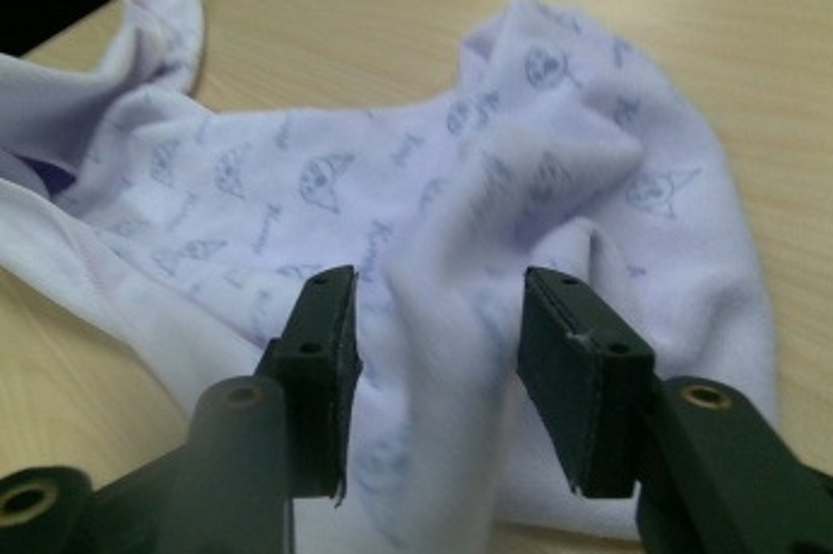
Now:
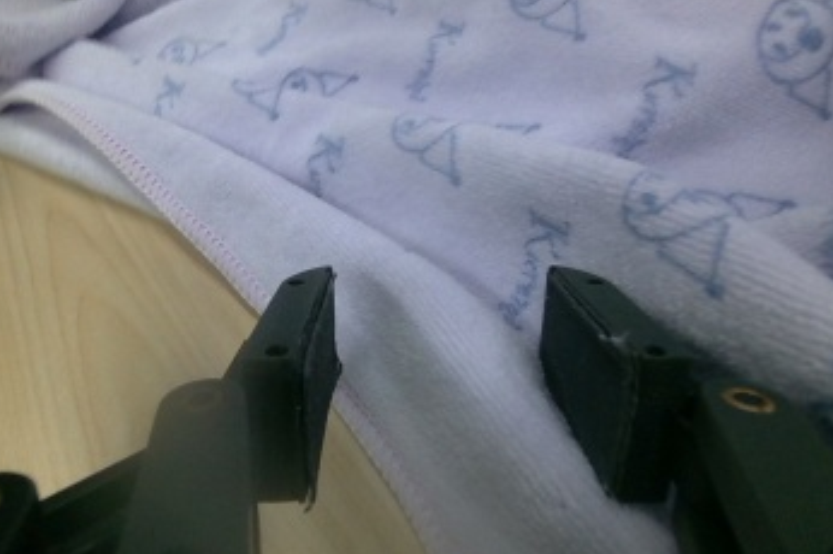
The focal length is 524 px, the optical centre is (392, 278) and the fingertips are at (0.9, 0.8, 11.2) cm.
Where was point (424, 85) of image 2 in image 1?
[262, 244]
